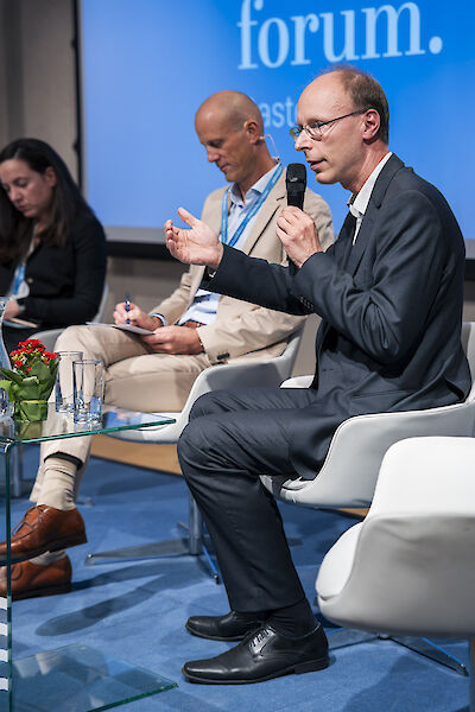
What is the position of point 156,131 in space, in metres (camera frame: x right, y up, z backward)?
(-0.42, 1.15, -5.36)

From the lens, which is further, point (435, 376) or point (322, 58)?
point (322, 58)

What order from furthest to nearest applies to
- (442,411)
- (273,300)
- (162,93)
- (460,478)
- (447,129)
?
(162,93) → (447,129) → (273,300) → (442,411) → (460,478)

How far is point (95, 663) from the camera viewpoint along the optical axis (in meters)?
2.88

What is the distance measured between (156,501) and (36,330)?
2.94 ft

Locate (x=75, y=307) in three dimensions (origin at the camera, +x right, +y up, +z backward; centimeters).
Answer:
(-65, 19, -420)

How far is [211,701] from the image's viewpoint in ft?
8.70

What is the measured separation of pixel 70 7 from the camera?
572 centimetres

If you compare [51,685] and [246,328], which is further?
[246,328]

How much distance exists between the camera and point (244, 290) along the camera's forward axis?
3012 mm

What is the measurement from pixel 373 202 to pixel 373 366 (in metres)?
0.42

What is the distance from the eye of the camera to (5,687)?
2.54m

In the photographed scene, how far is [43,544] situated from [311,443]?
3.17 ft

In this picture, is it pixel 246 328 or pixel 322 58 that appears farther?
pixel 322 58

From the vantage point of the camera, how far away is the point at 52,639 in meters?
3.06

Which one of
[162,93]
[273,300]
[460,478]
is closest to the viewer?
[460,478]

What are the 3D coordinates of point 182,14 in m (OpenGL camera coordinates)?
(-0.27, 1.68, -5.15)

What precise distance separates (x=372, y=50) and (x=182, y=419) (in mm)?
1833

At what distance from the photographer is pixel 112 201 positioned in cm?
566

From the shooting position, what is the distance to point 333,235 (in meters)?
3.47

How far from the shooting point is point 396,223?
256 cm

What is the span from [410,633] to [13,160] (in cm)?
304

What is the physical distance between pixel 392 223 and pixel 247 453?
70cm
